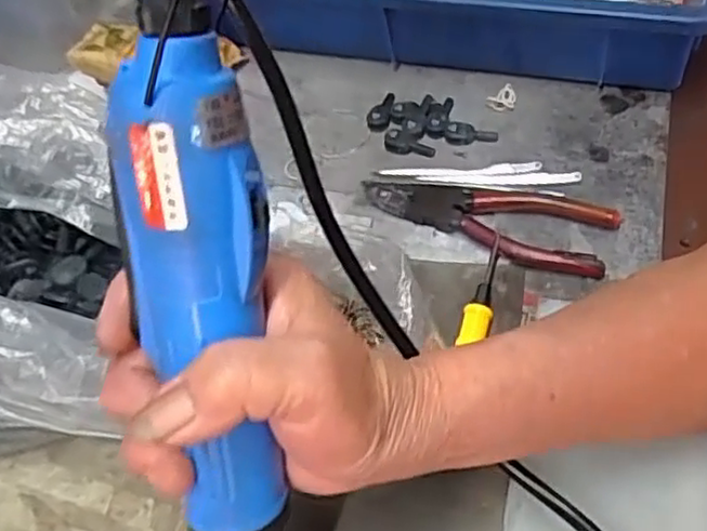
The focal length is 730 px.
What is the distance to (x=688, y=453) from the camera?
31.3 centimetres

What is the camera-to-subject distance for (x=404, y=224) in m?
0.442

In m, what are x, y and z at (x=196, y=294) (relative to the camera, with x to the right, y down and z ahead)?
(-0.044, 0.007, 0.229)

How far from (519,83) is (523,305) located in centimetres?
17.4

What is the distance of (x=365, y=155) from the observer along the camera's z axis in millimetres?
482

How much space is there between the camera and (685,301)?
0.286 meters

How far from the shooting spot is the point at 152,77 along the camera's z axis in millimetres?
201

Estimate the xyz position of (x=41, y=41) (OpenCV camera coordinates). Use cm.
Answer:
(-21.7, -16.2, 55.1)

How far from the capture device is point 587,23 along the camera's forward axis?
41.6 centimetres

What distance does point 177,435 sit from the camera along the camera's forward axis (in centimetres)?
22.8

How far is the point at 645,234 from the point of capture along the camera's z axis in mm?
405

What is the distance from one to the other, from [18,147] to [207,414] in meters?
0.212

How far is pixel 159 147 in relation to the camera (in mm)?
207

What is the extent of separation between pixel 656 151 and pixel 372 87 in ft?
0.669

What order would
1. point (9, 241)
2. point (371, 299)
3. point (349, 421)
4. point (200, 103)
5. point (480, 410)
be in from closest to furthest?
point (200, 103)
point (349, 421)
point (480, 410)
point (371, 299)
point (9, 241)

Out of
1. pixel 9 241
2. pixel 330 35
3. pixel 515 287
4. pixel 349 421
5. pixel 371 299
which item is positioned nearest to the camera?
pixel 349 421

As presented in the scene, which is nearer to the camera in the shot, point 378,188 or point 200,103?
point 200,103

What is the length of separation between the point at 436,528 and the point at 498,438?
8.2 cm

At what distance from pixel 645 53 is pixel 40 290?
37.5 centimetres

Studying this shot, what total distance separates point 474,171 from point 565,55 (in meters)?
0.098

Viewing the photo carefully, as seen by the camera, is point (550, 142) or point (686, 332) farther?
point (550, 142)

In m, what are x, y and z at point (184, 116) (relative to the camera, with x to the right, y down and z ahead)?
(-0.044, -0.041, 0.205)

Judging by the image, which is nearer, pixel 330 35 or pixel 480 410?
pixel 480 410
